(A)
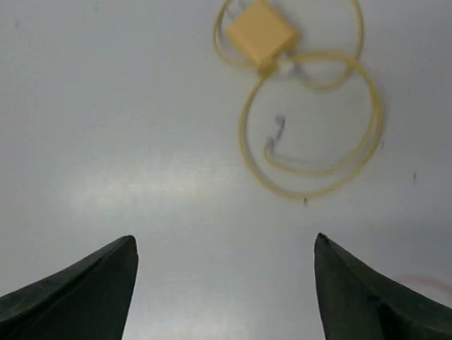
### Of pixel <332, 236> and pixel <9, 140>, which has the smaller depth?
pixel <332, 236>

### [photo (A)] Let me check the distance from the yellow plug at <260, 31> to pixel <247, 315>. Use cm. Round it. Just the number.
23

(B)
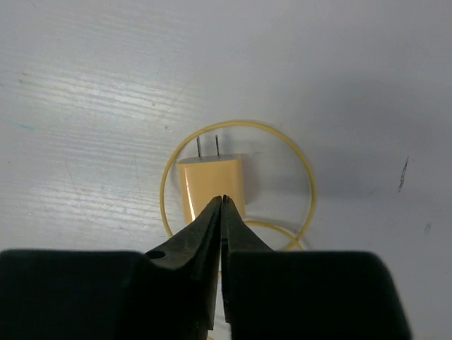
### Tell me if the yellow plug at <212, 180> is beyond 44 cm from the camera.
Nope.

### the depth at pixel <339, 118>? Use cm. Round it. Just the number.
19

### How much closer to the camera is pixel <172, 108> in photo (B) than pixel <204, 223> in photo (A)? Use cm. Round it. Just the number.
15

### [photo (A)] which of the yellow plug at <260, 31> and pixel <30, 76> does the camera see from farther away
pixel <30, 76>

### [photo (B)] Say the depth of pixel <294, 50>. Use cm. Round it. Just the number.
18

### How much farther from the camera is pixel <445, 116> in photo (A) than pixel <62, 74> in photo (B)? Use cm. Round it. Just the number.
12

